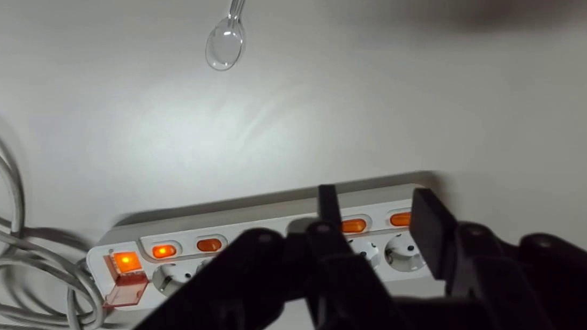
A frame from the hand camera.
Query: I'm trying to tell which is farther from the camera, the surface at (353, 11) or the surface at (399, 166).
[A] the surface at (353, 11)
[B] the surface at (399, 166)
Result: B
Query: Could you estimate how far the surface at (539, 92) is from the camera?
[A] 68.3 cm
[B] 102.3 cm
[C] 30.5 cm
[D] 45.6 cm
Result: C
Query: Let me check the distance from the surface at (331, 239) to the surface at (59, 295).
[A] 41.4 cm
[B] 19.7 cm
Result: A
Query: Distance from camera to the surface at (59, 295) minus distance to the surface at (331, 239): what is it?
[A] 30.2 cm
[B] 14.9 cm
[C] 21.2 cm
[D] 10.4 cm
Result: A
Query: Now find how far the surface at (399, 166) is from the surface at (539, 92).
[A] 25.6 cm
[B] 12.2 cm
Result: B
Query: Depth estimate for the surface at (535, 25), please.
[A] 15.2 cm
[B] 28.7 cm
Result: B
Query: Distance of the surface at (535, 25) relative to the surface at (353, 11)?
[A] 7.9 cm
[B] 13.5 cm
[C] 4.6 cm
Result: B
